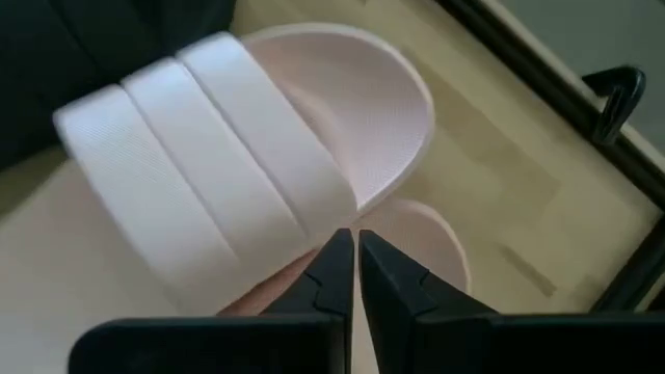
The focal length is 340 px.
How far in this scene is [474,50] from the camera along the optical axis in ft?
1.123

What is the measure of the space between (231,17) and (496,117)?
0.280 meters

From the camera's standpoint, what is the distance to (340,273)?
0.244ft

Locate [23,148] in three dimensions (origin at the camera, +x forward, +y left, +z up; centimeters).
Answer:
(30.0, 27.6, 3.5)

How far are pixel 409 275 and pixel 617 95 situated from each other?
39.0cm

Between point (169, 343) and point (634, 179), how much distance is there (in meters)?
0.478

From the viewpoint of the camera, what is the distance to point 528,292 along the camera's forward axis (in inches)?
14.24

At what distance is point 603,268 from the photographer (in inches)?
14.51

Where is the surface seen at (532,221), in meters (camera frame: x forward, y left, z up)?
(0.359, -0.216, -0.037)

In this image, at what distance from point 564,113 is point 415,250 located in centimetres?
22.1

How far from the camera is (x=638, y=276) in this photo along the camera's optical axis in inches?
14.39

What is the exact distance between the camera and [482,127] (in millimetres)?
348

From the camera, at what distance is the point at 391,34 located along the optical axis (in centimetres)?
33.4

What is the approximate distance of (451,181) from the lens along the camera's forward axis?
348 mm

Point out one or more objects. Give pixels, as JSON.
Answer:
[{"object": "pink slide", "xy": [250, 156]}]
